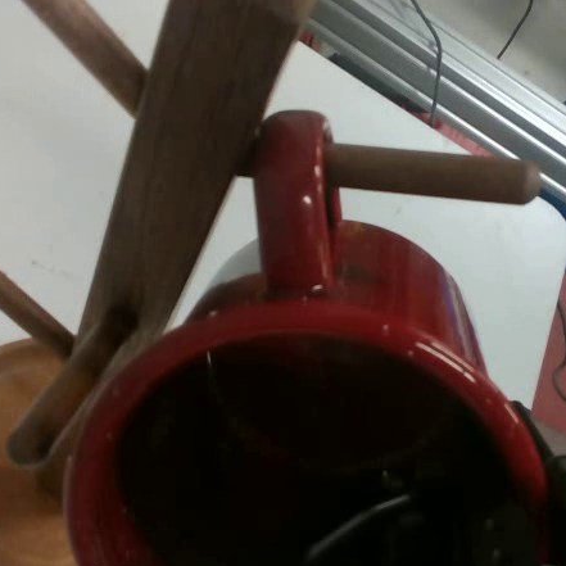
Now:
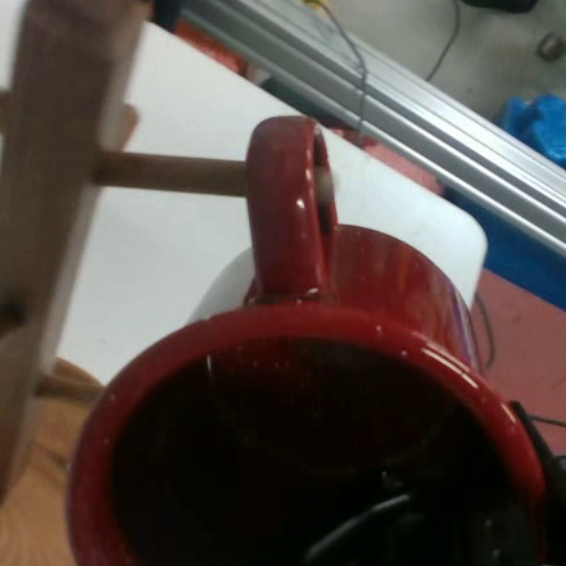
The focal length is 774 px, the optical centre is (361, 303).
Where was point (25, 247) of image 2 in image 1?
[149, 245]
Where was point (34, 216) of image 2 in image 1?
[165, 211]
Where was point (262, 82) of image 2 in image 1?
[330, 58]
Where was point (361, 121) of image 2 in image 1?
[434, 103]
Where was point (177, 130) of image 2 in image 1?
hidden
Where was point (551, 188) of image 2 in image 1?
out of view
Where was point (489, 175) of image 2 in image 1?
out of view
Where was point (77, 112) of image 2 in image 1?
[240, 89]
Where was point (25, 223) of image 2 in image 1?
[153, 219]
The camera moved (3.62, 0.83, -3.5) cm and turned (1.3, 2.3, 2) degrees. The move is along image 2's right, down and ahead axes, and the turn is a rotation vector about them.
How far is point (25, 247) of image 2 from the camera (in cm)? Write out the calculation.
Match in image 1: (149, 245)
Lens distortion: small
With the camera's turn undone = (149, 245) rotated by (-1.3, -2.3, -2) degrees = (114, 270)
Disparity in x = 114 - 25 = 89 px
Pixels from centre = 114 - 361 = -247 px
Depth = (focal length × move right - pixels from centre × move ahead) / disparity = (774 × 3.62 - (-247) × (-3.5)) / 89 = (2801.88 - 864.5) / 89 = 1937.38 / 89 = 21.8 cm
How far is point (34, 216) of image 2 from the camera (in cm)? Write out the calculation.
Match in image 1: (165, 211)
Lens distortion: small
With the camera's turn undone = (165, 211) rotated by (-1.3, -2.3, -2) degrees = (129, 235)
Disparity in x = 129 - 34 = 95 px
Pixels from centre = 129 - 361 = -232 px
Depth = (focal length × move right - pixels from centre × move ahead) / disparity = (774 × 3.62 - (-232) × (-3.5)) / 95 = (2801.88 - 812) / 95 = 1989.88 / 95 = 20.9 cm
